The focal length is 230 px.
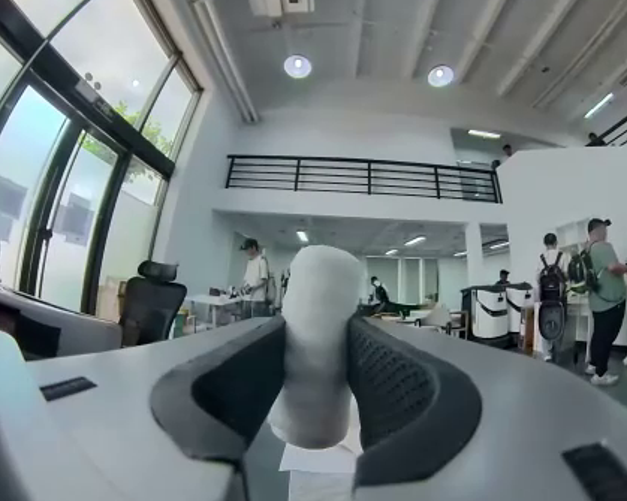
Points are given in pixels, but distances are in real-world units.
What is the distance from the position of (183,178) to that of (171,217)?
25.45 inches

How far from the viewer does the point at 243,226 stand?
5752 millimetres

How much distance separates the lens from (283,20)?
2949 millimetres

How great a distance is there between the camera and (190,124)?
10.923 feet

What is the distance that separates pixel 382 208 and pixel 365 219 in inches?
14.53

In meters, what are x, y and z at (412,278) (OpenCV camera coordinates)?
(3.256, 1.011, 7.225)

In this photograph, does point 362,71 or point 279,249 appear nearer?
point 362,71

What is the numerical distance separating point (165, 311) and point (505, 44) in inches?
287.29

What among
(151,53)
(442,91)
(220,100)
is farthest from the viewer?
(442,91)

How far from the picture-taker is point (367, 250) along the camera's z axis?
291.02 inches

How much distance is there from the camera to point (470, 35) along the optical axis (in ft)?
9.35

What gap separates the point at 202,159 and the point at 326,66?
3.48 m

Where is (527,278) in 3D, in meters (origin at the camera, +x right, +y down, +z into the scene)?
(3.718, 0.656, 3.107)

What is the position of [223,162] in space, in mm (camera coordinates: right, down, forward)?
(-1904, -1797, 4323)

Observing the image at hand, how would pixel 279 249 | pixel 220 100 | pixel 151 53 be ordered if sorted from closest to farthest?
pixel 151 53, pixel 220 100, pixel 279 249

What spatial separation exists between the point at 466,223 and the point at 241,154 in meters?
4.91

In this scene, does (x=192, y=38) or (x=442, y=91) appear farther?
(x=442, y=91)

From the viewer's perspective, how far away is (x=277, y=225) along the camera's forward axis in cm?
559.5

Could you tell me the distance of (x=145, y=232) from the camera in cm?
295.6

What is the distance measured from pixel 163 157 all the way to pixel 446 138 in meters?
5.65

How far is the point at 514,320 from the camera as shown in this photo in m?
2.89

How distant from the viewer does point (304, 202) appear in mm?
4167

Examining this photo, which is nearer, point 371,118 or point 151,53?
point 151,53
